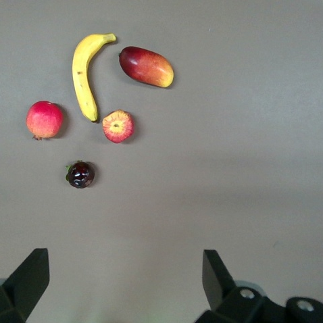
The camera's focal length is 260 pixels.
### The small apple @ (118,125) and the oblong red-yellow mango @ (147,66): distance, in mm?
135 mm.

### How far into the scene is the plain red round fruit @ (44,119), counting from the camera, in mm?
533 mm.

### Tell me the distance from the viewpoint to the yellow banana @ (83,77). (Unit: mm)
551 mm.

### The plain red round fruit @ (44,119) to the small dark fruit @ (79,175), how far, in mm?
140 mm.

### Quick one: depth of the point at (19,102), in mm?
582 mm.

